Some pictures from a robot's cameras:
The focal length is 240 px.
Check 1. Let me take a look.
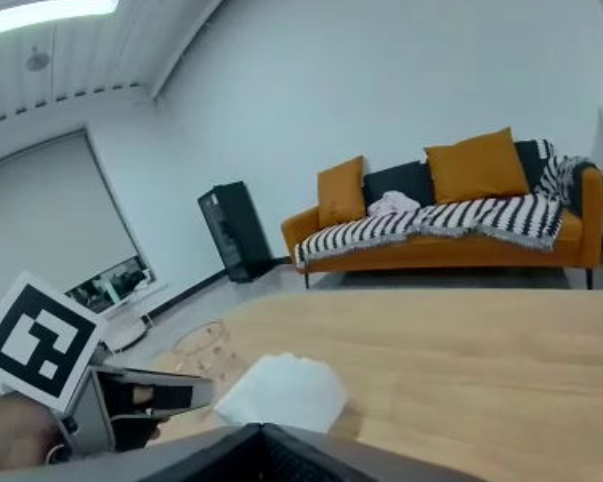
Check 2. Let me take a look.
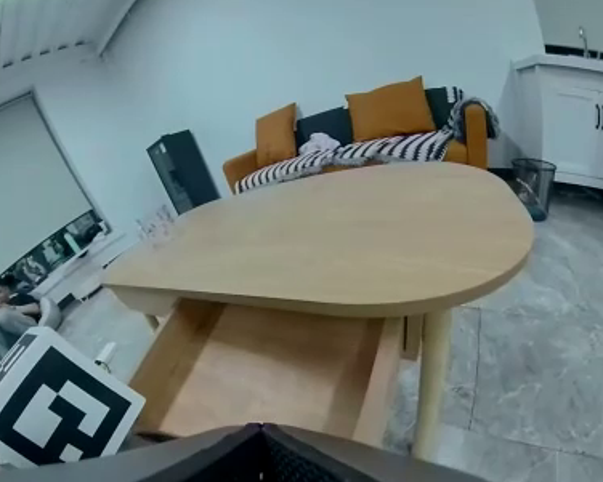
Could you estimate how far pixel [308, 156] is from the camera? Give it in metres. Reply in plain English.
Pixel [308, 156] sits about 1.68m away.
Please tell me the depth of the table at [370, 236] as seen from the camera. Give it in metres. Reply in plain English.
The table at [370, 236] sits about 0.29m away.
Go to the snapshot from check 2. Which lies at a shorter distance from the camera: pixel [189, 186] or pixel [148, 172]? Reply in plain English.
Pixel [189, 186].
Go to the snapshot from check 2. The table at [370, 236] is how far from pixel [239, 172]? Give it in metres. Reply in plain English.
They're about 1.80m apart.
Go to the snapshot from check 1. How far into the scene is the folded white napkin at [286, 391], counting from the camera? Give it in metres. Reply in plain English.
0.20m from the camera.
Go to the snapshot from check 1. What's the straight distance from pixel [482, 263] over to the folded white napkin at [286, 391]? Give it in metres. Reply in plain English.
About 1.14m, straight-line.
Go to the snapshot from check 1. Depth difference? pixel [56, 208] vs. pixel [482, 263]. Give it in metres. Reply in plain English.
My estimate is 0.99m.
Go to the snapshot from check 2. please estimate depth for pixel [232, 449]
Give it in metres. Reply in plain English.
It's roughly 0.06m from the lens.
